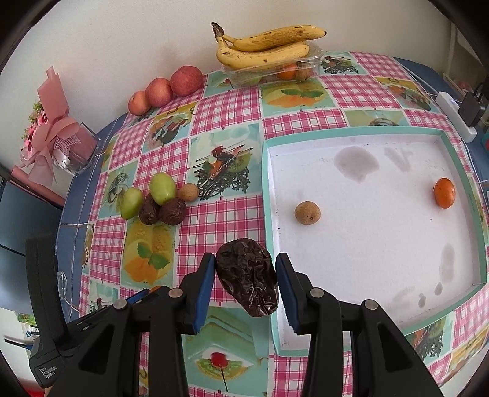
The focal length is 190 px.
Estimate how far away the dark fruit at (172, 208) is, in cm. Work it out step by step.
Actual size ~ 3.3 cm
Endpoints: (172, 198), (172, 225)
Size in the image = 225 - 198 = 27 px
Depth = focal length * actual size / size in the image = 190 * 3.3 / 27 = 23.2 cm
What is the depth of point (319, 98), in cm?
23.7
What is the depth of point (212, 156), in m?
0.26
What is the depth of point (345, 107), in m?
0.22
